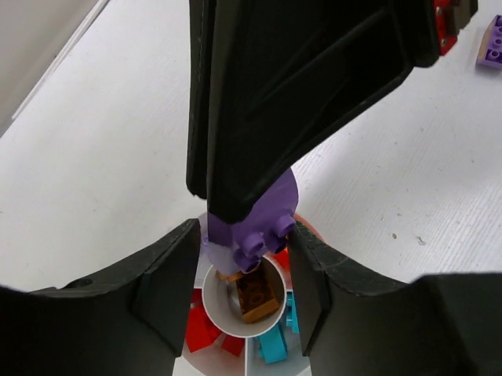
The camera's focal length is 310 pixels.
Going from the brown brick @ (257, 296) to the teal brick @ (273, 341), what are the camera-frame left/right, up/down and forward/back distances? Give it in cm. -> 1.4 centimeters to the right; 4.2 centimeters down; 0.7 centimeters forward
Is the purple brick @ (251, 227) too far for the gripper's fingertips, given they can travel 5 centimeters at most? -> No
